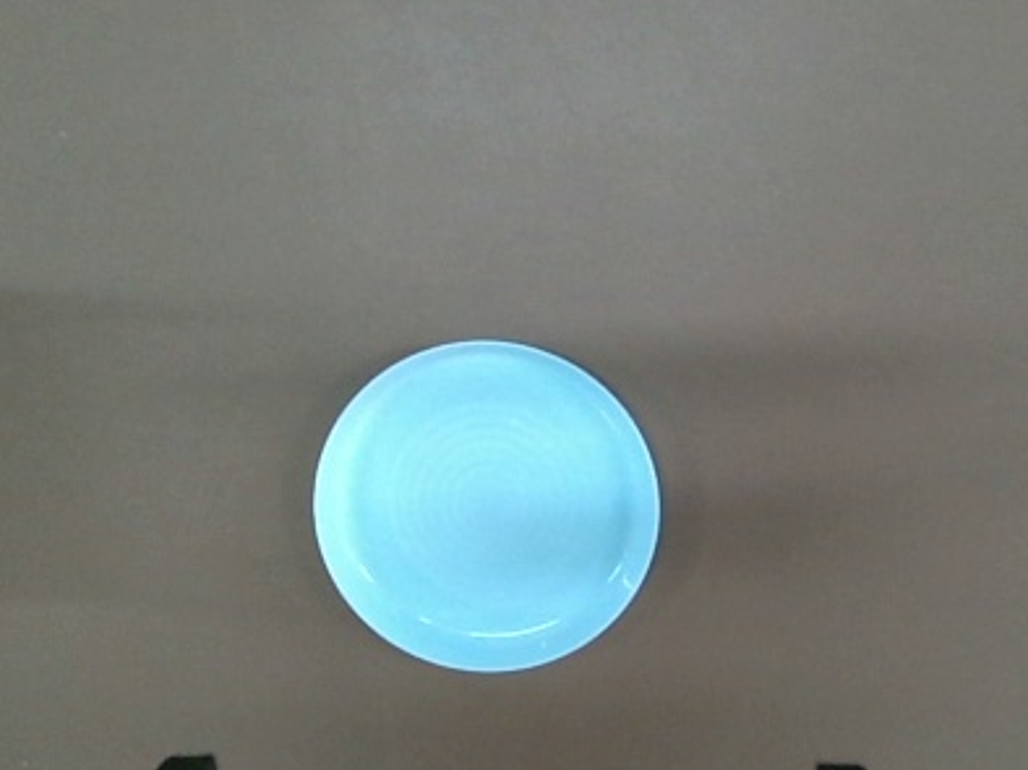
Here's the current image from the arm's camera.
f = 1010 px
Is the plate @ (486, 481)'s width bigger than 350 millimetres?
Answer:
No.
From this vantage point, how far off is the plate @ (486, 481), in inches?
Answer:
It's 21.9 inches away.
